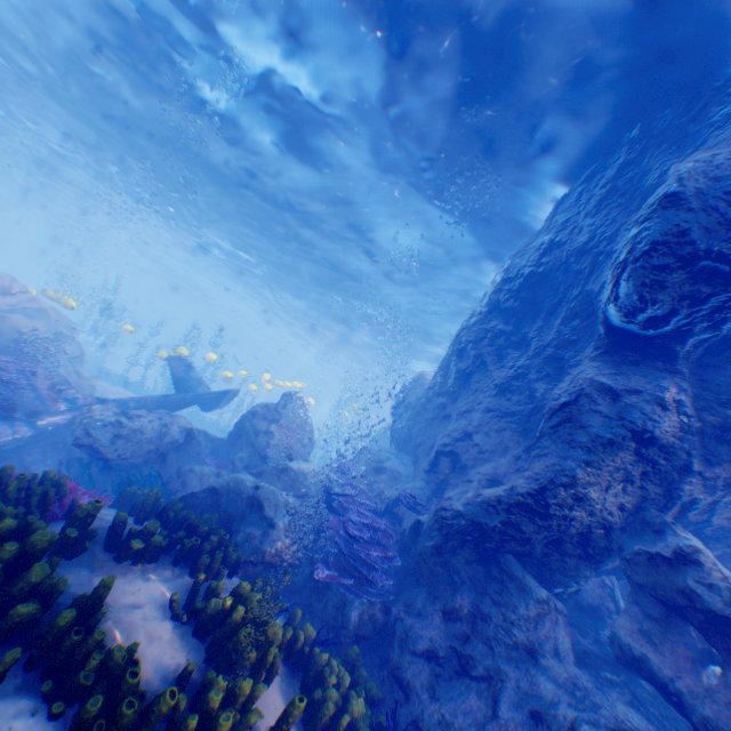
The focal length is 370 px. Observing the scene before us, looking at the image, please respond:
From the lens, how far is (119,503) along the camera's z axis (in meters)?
7.63

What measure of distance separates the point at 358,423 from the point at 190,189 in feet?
102

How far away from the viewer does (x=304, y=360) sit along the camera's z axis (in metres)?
63.2

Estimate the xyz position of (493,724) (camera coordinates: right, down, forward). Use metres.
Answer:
(1.71, 4.78, 4.86)

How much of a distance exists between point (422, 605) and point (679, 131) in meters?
9.98

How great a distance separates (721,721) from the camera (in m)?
4.07

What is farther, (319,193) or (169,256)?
(169,256)

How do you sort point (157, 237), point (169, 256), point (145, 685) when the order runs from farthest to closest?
point (169, 256) > point (157, 237) > point (145, 685)

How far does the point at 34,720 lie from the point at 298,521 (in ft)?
17.9

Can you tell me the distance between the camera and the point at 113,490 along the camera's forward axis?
9.94 metres

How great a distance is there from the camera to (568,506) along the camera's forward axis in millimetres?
5770

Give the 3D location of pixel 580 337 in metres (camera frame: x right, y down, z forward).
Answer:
(4.63, -0.60, 7.86)

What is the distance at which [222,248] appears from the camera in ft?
88.5

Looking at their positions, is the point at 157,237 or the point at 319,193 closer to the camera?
the point at 319,193

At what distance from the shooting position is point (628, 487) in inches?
235

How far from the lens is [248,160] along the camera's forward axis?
49.1ft

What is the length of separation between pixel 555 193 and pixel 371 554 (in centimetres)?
1012

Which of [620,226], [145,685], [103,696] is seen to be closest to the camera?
[103,696]

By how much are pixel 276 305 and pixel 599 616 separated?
1308 inches

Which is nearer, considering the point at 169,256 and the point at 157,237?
the point at 157,237

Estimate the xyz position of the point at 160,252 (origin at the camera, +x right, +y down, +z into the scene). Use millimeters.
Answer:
(-20842, -11437, 37156)

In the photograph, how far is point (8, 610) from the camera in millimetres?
3412

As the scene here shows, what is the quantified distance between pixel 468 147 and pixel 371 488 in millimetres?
10271
